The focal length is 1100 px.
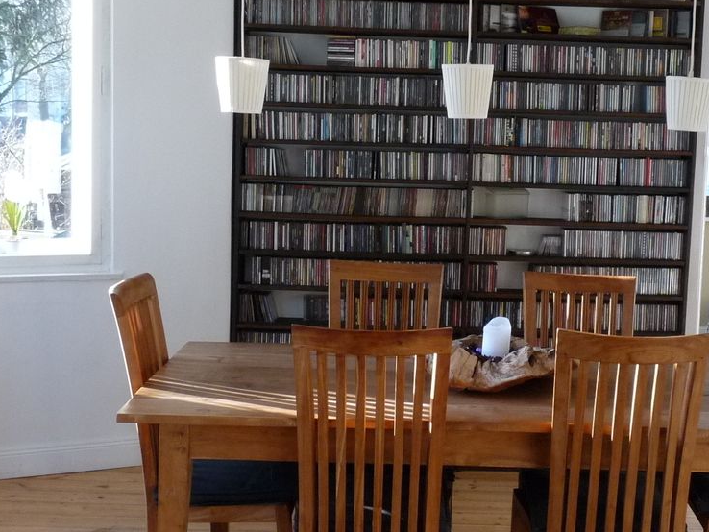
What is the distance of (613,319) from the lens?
3924 mm

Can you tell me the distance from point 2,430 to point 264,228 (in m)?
1.38

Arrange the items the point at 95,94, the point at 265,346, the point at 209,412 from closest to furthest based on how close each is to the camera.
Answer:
the point at 209,412 < the point at 265,346 < the point at 95,94

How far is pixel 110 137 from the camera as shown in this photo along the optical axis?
4763 millimetres

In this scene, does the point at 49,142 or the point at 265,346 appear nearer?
the point at 265,346

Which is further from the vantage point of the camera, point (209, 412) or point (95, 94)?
point (95, 94)

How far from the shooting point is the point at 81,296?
4782 millimetres

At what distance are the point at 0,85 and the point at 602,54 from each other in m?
2.62

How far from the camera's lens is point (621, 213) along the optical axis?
16.5 ft

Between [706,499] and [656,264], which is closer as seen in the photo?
[706,499]

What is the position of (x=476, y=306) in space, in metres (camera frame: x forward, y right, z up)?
(5.10, 0.57, -0.19)

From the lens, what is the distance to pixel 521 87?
4.97 meters

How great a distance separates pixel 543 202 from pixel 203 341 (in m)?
1.87

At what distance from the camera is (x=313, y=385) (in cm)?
286

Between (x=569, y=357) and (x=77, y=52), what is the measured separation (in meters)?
2.89

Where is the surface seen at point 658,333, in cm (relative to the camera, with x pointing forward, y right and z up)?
(510, 143, -32)

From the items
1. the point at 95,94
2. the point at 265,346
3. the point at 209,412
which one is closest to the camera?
the point at 209,412

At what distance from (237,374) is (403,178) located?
1889mm

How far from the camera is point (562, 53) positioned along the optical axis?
16.2 ft

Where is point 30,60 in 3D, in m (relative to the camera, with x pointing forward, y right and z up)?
(4.66, -1.33, 0.85)

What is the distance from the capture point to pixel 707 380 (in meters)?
3.33

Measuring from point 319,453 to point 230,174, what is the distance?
236 cm

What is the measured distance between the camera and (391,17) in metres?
4.91
